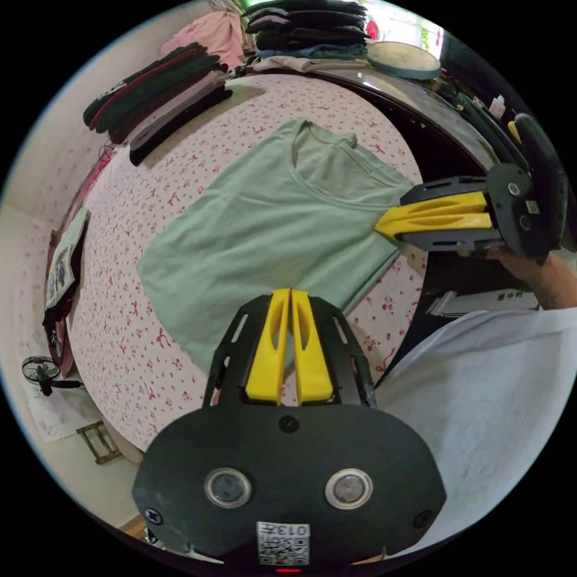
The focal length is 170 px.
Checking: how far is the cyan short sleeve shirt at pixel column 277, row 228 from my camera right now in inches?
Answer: 7.8in
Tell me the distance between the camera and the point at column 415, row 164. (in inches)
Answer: 8.0in
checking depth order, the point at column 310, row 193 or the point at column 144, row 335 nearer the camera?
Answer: the point at column 310, row 193
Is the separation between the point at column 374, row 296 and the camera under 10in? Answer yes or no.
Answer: yes
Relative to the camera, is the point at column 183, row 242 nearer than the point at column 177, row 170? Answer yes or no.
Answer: yes
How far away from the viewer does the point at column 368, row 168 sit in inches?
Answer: 7.9in
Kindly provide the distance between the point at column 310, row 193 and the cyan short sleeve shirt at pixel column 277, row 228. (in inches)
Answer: 2.7in
